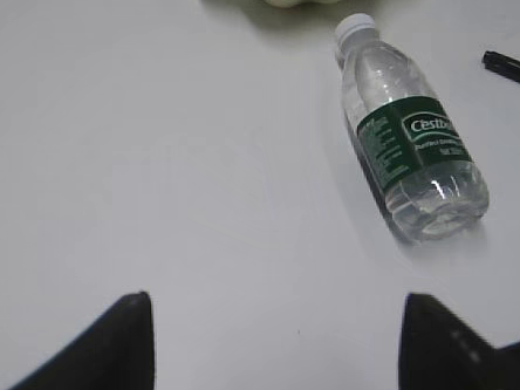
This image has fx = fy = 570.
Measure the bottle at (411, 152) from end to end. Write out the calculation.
True size ≈ 17.5 cm
Endpoints: (340, 23), (456, 231)
Size in the image = √((456 − 340)² + (231 − 23)²) = 238 px
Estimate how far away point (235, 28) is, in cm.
48.0
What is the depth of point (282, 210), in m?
0.385
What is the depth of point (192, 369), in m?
0.329
